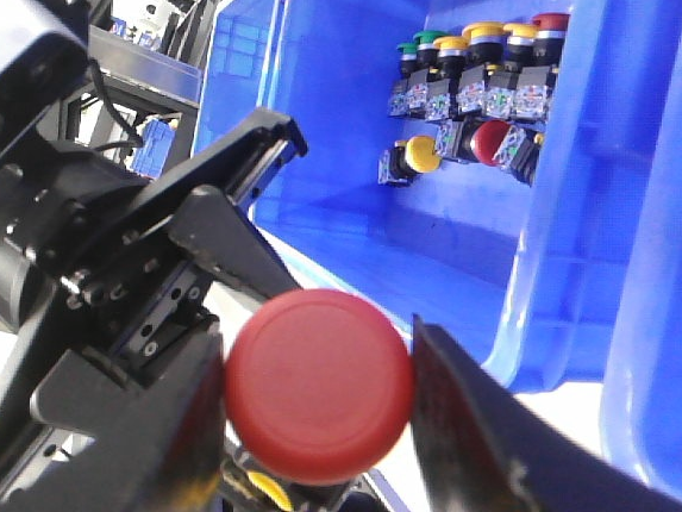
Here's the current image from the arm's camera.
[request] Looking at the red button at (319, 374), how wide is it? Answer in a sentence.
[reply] To fit around the red button at (319, 374), the fingers should spread 33 millimetres.
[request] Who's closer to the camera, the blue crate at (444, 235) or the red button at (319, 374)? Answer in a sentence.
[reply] Between the blue crate at (444, 235) and the red button at (319, 374), the one that comes first in depth is the red button.
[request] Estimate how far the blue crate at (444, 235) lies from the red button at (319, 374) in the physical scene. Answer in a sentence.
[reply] Between the red button at (319, 374) and the blue crate at (444, 235), the distance is 453 millimetres.
